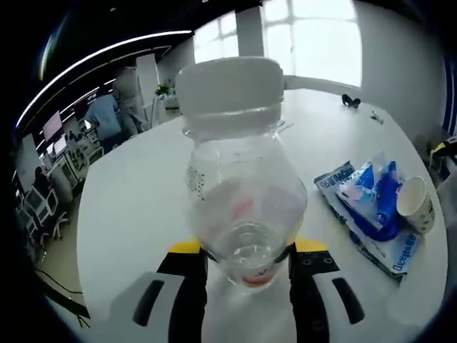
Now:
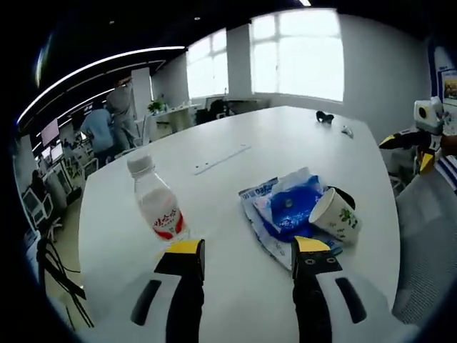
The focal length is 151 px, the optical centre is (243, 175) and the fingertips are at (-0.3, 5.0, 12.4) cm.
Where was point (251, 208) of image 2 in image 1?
[335, 199]
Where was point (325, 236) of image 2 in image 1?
[409, 231]
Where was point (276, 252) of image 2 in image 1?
[378, 254]
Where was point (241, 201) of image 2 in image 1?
[320, 191]
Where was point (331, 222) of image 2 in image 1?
[422, 214]
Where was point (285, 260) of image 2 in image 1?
[388, 263]
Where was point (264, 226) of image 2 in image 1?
[355, 221]
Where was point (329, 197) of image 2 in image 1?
[421, 188]
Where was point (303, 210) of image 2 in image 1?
[389, 201]
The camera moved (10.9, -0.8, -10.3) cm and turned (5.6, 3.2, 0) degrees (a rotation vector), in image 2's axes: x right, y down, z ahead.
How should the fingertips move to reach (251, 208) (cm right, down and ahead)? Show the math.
Same point in image 1: (335, 199)
Lens distortion: too large to triangulate
Depth ≈ 29.5 cm
Right of the camera = (x − centre x) × depth ÷ focal length = (251 − 243) × 29.5 ÷ 151 = 1.6 cm
Down from the camera = (y − centre y) × depth ÷ focal length = (208 − 175) × 29.5 ÷ 151 = 6.4 cm
Offset = (right, down, depth) − fingertips = (1.6, 6.4, 29.5) − (-0.3, 5.0, 12.4) = (1.9, 1.4, 17.1) cm
Would closing now pinch that exact spot? no
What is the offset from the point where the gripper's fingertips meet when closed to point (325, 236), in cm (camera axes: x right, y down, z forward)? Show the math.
Same point in image 1: (409, 231)
Lens distortion: too large to triangulate
Depth ≈ 22.4 cm
Right of the camera ≈ 14.4 cm
Down from the camera ≈ 10.8 cm
Offset = (right, down, depth) − fingertips = (14.4, 10.8, 22.4) − (-0.3, 5.0, 12.4) = (14.7, 5.8, 10.0) cm
Would closing now pinch that exact spot? no
